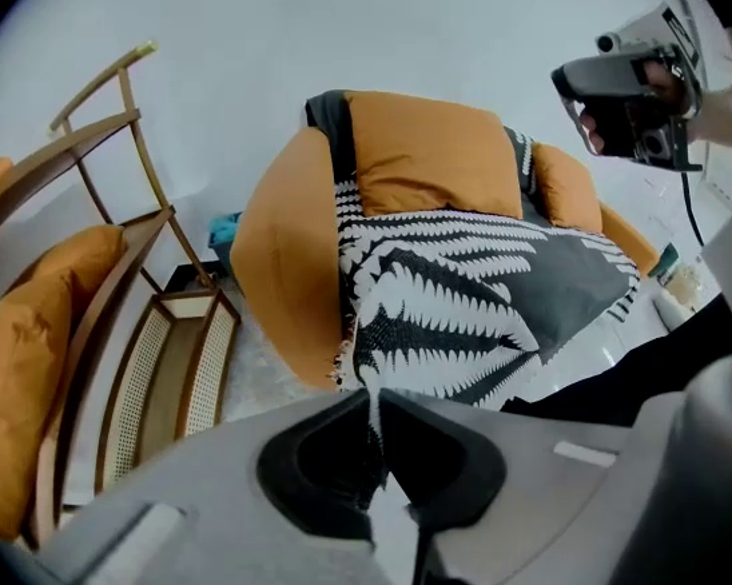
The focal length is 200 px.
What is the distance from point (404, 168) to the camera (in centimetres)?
42.7

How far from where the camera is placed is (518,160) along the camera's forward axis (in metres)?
0.64

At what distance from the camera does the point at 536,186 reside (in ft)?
2.23

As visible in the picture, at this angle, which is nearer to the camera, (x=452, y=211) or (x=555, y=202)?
(x=452, y=211)

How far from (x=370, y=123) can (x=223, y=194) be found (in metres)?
0.59

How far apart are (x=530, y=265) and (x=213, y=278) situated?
3.802ft

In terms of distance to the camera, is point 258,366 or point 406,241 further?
point 258,366

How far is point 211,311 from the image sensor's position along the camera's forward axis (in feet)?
1.65

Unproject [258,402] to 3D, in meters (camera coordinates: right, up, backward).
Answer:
(-0.334, -0.339, -0.539)

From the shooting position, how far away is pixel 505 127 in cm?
58.4

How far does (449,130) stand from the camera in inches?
16.49

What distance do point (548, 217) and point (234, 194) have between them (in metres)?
1.26

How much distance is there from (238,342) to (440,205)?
0.80 m

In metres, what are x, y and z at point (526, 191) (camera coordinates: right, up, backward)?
(0.737, 0.469, -0.716)

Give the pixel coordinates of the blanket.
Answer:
(468,289)

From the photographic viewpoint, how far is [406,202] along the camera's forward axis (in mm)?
455

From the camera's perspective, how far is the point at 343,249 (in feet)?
1.14

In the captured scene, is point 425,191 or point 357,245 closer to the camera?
point 357,245
